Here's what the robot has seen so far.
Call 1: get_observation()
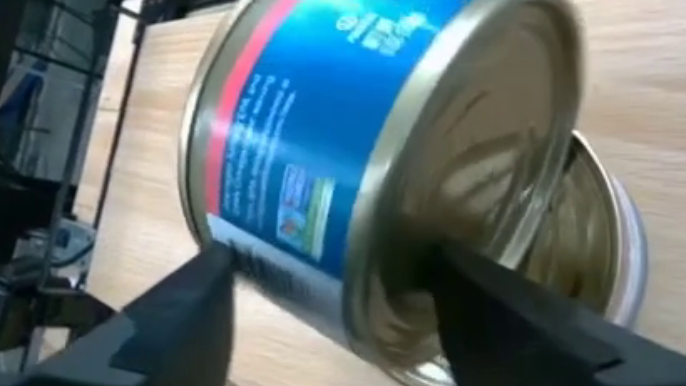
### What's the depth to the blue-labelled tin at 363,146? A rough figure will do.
around 9 centimetres

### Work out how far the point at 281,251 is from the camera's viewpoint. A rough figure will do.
around 10 centimetres

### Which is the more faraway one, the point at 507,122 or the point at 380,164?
the point at 507,122

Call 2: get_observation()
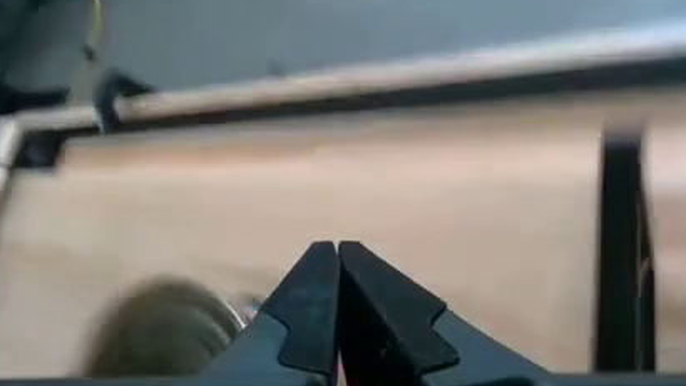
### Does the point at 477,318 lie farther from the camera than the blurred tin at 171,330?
no

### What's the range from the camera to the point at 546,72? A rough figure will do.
around 38 centimetres

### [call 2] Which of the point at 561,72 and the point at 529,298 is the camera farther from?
the point at 561,72

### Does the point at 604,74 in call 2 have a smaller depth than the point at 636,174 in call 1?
no

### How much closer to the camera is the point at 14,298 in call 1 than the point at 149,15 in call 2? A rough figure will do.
186 centimetres

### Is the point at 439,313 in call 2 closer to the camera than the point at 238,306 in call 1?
yes

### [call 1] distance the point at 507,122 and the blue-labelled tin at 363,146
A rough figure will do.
around 4 centimetres

